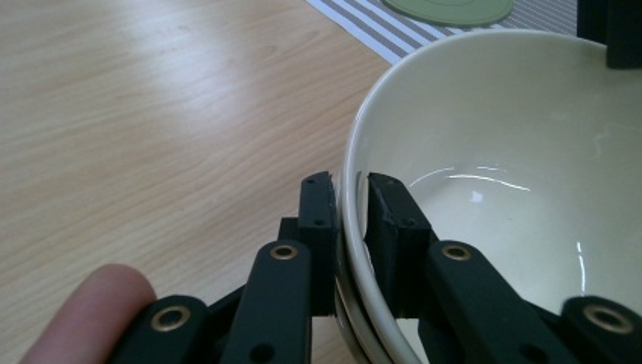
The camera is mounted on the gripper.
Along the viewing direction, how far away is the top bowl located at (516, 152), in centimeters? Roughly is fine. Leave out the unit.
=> 18
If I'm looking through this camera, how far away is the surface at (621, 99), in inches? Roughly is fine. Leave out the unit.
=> 6
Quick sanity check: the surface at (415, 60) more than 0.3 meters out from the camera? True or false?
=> False.
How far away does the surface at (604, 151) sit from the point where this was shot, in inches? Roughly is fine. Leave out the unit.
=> 7
